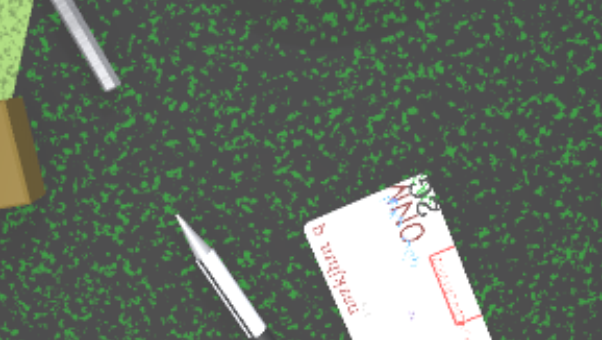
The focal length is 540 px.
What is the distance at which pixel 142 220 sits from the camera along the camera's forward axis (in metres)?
0.214

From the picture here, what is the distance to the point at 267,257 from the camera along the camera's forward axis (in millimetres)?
223

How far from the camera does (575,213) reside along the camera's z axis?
0.234 m

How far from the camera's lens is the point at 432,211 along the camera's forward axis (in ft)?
0.741

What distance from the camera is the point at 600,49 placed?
0.221 m

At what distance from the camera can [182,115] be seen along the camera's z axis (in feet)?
0.683

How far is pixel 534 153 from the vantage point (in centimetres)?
22.7

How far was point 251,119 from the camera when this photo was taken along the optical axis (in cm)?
21.1
